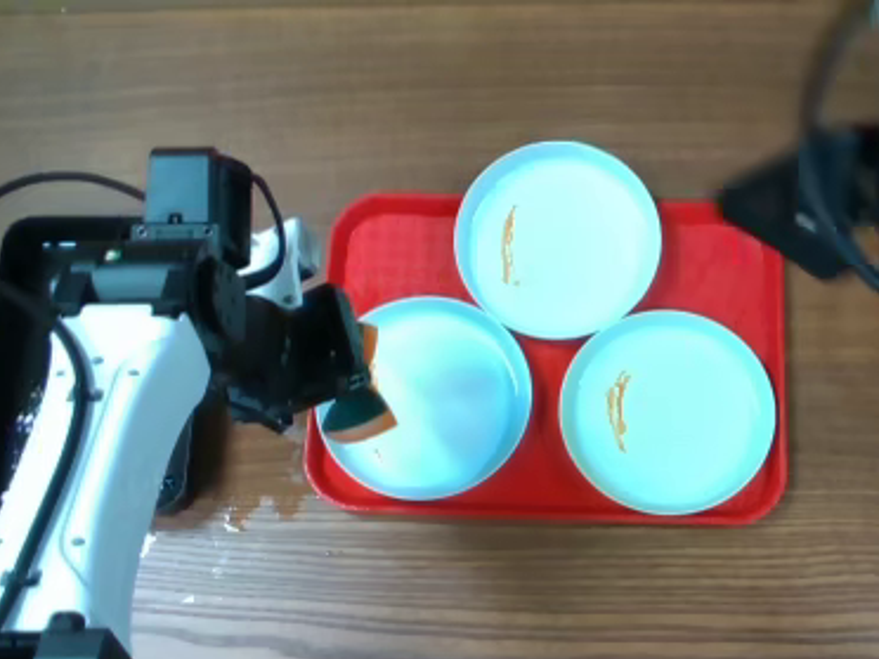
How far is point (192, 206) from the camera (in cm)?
61.3
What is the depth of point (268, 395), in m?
0.721
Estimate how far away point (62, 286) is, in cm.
53.7
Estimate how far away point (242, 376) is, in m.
0.675
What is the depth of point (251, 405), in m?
0.725
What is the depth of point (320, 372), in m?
0.708
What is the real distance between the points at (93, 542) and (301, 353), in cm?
26.6
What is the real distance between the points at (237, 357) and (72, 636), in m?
0.262
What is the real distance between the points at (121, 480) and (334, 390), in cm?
26.2
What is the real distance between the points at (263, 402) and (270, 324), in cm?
7.7
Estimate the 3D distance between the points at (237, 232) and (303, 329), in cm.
8.2
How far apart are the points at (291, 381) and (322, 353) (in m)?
0.028
